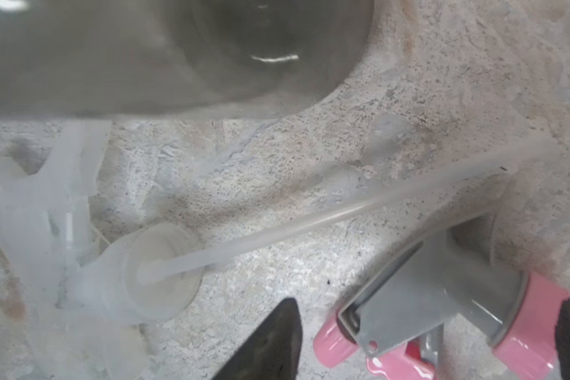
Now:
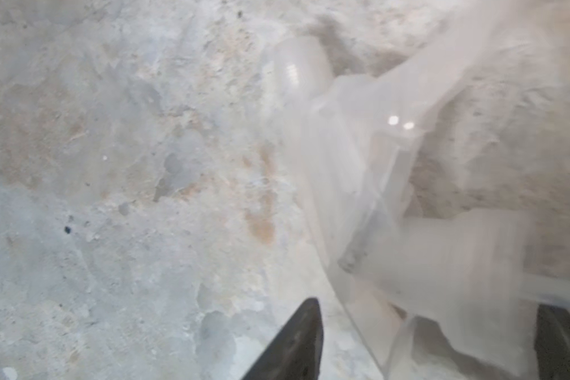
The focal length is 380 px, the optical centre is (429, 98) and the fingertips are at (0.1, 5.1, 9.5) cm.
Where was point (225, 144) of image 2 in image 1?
out of view
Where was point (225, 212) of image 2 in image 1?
out of view
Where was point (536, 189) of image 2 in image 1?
[187, 205]
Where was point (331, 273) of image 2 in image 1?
[62, 316]
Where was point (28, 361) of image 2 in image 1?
out of view
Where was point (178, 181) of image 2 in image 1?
out of view
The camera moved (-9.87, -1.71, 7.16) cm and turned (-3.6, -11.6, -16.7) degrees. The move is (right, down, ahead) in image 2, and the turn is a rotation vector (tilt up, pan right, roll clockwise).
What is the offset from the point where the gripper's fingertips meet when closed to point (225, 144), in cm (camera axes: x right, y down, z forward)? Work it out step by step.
Match in image 1: out of view, so can't triangulate
Estimated depth ≈ 12.5 cm
Right of the camera = (x − centre x) × depth ÷ focal length = (225 − 429) × 12.5 ÷ 380 = -6.7 cm
Down from the camera = (y − centre y) × depth ÷ focal length = (144 − 98) × 12.5 ÷ 380 = 1.5 cm
Offset = (right, down, depth) − fingertips = (-6.7, 1.5, 12.5) − (0.1, 5.1, 9.5) = (-6.8, -3.6, 3.0) cm
If I closed now, would that point be between the fingertips? no
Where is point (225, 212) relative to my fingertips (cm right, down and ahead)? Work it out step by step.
Match in image 1: out of view, so can't triangulate
Estimated depth ≈ 12.7 cm
Right of the camera ≈ -6.8 cm
Down from the camera ≈ 3.5 cm
Offset = (right, down, depth) − fingertips = (-6.8, 3.5, 12.7) − (0.1, 5.1, 9.5) = (-6.9, -1.6, 3.2) cm
If I closed now, would that point be between the fingertips? no
